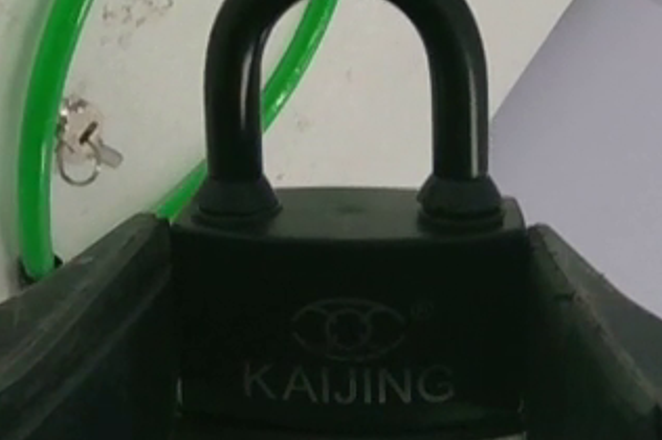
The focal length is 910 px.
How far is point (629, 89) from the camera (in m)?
0.904
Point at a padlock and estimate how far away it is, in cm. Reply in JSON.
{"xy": [348, 430], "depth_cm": 13.5}
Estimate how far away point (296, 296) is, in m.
0.130
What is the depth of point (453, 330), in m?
0.132
